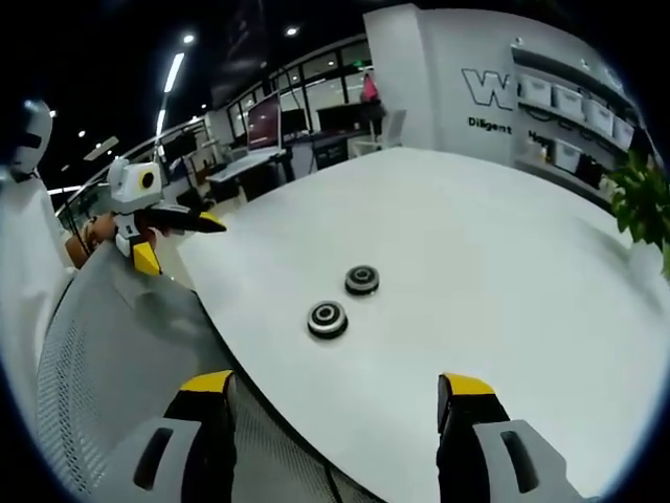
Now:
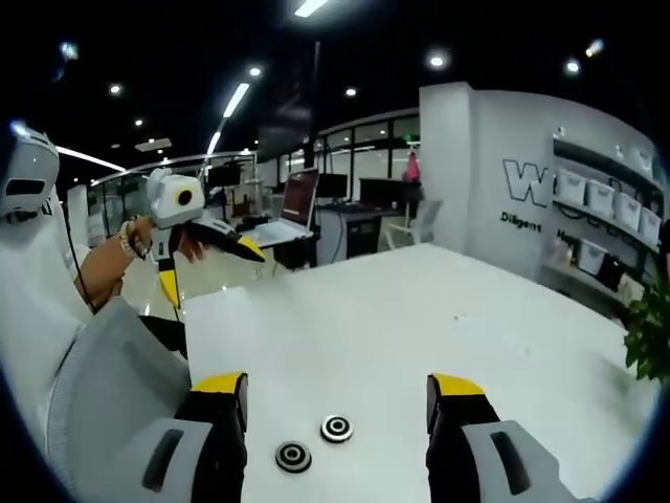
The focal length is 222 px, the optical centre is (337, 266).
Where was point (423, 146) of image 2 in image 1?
[376, 68]
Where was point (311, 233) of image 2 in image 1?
[284, 150]
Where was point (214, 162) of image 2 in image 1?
[165, 141]
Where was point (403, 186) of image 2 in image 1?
[362, 106]
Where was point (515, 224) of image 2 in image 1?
[484, 128]
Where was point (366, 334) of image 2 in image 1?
[362, 210]
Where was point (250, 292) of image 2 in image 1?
[239, 213]
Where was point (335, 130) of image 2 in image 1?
[283, 70]
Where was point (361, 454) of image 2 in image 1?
[397, 301]
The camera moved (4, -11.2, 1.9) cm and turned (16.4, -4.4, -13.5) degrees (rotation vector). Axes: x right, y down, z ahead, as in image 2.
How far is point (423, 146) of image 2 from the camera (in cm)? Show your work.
Match in image 1: (376, 68)
Lens distortion: too large to triangulate
Depth ≈ 219.3 cm
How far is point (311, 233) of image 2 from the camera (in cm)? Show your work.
Match in image 1: (284, 150)
Lens distortion: too large to triangulate
Depth ≈ 78.8 cm
